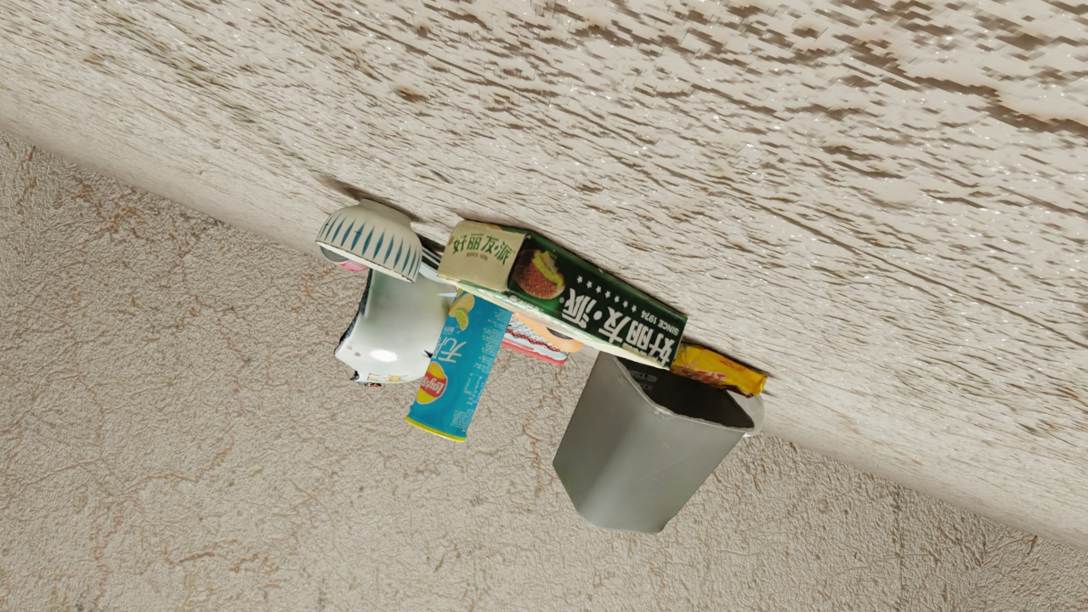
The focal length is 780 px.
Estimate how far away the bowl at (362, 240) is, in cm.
86.2
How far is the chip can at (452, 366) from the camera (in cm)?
87.4
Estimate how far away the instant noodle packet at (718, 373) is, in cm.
104.6
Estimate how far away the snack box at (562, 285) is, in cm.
76.2
